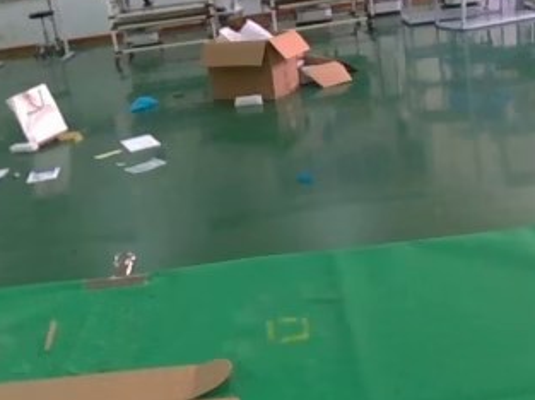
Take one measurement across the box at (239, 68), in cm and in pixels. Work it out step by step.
True span ≈ 58.7 cm
Opposite edges: (208, 72), (296, 63)
Span in pixels = √((296 − 208)² + (72 − 63)²) = 88 px
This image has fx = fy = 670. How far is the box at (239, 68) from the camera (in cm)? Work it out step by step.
Distance = focal length × true span / span in pixels = 670 × 58.7 / 88 = 446.9 cm
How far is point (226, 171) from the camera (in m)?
3.53
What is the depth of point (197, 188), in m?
3.33
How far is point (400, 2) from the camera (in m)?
6.80
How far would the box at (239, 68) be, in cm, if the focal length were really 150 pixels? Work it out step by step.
Distance = focal length × true span / span in pixels = 150 × 58.7 / 88 = 100.1 cm
